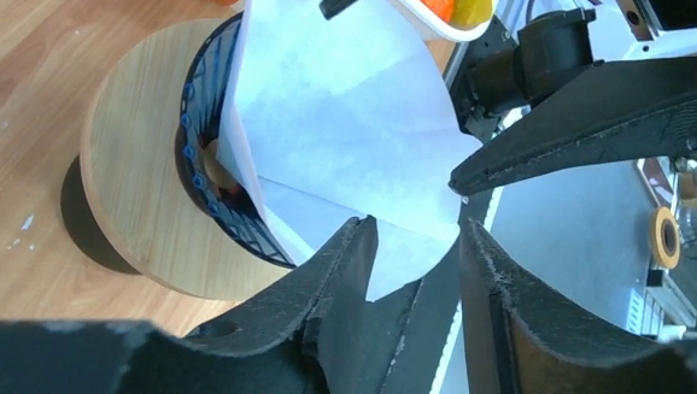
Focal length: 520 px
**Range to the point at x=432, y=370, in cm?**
47.1 cm from the camera.

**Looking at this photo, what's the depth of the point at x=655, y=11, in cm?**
It's roughly 15.4 cm from the lens.

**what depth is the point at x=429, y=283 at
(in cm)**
Close to 48.0 cm.

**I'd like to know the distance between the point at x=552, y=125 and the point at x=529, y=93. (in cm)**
Close to 34.8 cm.

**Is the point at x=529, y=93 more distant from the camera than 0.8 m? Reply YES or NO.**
NO.

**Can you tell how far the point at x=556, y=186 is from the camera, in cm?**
About 64.3 cm from the camera.

